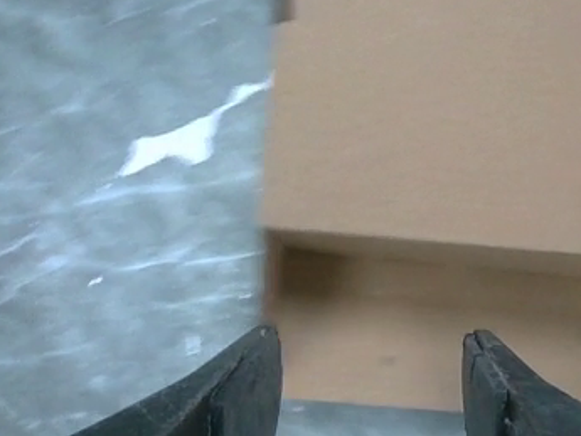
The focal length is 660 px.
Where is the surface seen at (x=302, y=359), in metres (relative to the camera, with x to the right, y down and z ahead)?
(0.005, 0.053, 0.246)

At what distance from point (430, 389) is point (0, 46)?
21.0 cm

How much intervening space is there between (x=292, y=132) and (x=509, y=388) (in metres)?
0.114

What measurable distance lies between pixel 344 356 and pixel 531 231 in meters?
0.093

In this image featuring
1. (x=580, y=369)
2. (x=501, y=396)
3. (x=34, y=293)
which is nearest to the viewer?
(x=501, y=396)

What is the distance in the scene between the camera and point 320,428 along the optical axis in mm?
248

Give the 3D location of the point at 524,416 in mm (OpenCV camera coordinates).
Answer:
(33, 28, 88)

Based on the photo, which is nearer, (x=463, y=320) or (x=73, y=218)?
(x=463, y=320)

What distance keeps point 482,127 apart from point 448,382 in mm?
104

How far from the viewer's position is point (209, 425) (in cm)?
10.4

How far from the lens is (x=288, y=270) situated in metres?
0.248

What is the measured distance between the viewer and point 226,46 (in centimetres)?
26.8

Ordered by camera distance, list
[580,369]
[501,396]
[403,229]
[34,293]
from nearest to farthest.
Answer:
[501,396] < [403,229] < [580,369] < [34,293]

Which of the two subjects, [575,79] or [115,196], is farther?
[115,196]

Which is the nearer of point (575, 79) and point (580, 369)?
point (575, 79)

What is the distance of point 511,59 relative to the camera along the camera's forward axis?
19.1 cm

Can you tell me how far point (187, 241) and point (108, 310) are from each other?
0.039 metres

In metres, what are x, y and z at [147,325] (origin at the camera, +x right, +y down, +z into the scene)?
(-0.053, 0.041, 0.259)

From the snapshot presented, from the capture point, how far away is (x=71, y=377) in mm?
260

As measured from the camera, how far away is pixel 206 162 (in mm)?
264

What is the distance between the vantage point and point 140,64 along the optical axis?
0.270m

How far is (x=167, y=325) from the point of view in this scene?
258mm

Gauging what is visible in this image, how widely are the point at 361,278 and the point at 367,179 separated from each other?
68mm
